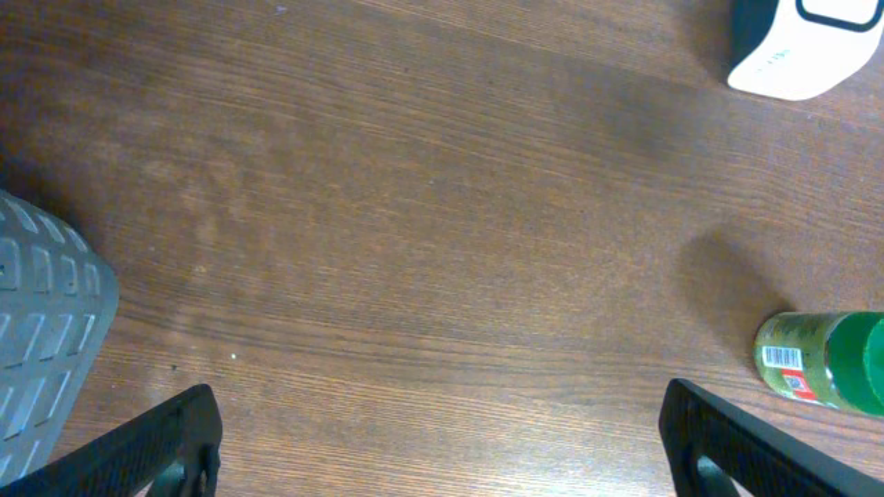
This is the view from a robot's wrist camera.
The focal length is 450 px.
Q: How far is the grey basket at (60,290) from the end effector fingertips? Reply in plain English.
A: Straight-line range from the fingertips to the grey basket at (60,290): 21.7 cm.
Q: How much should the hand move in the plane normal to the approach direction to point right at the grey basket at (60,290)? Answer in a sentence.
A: The sideways and vertical offset from the gripper's axis to the grey basket at (60,290) is 18.3 cm left and 3.9 cm down.
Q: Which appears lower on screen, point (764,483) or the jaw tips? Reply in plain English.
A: Point (764,483) is lower in the picture.
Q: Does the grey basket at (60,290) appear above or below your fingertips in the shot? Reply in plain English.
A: The grey basket at (60,290) appears above the fingertips in the shot.
